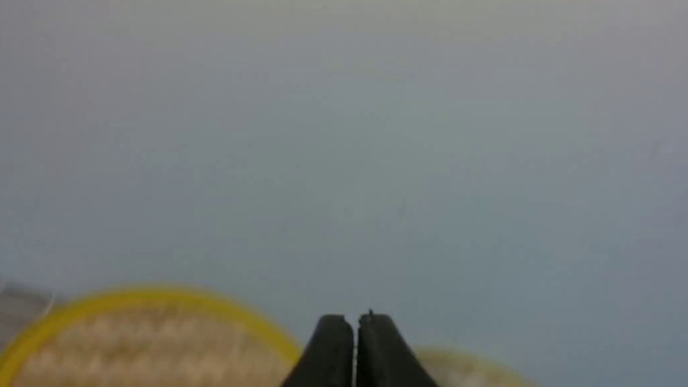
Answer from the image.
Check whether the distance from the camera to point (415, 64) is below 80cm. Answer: Yep
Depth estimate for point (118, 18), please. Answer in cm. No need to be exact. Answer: 50cm
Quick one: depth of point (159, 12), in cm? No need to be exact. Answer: 50cm
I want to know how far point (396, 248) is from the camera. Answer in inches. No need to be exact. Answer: 24in
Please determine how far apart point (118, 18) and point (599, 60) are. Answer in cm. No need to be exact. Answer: 42cm
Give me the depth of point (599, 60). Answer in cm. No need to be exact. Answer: 54cm
